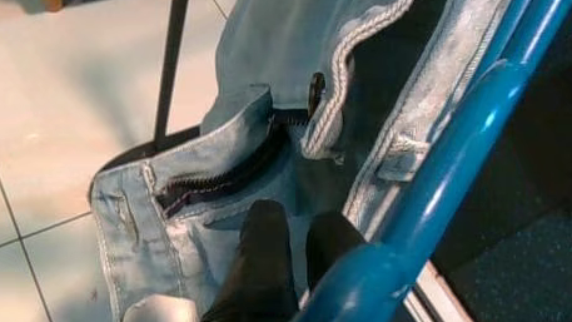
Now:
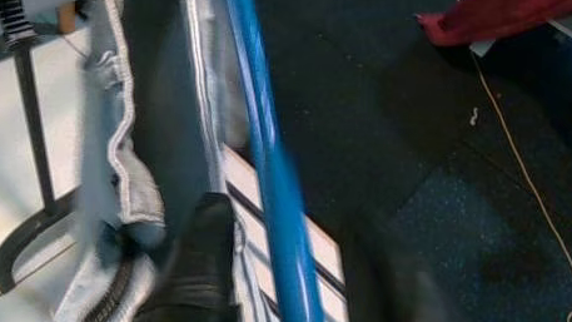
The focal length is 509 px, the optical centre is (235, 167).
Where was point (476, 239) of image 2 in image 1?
out of view
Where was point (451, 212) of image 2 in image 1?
[561, 259]
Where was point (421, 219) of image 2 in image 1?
[524, 257]
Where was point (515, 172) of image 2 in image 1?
out of view
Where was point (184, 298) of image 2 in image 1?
on the gripper
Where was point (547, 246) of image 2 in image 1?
out of view
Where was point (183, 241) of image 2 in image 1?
on the gripper
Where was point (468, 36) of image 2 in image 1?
out of view
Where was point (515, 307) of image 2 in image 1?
out of view
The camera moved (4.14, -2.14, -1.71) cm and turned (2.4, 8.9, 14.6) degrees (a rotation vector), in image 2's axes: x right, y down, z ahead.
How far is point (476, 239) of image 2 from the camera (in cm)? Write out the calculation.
Match in image 1: out of view, so can't triangulate
Depth ~ 103.4 cm
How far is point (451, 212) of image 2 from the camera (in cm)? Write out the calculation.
Match in image 1: (561, 259)
Lens distortion: small
Without the rotation = (561, 259) rotated by (-2.4, -8.9, -14.6) degrees = (475, 203)
Disparity in x = 475 - 451 = 24 px
Pixels from centre = 475 - 235 = 240 px
Depth = (focal length * move right - pixels from centre * move ahead) / disparity = (509 * 4.14 - 240 * (-1.71)) / 24 = (2107.26 - (-410.4)) / 24 = 2517.66 / 24 = 104.9 cm
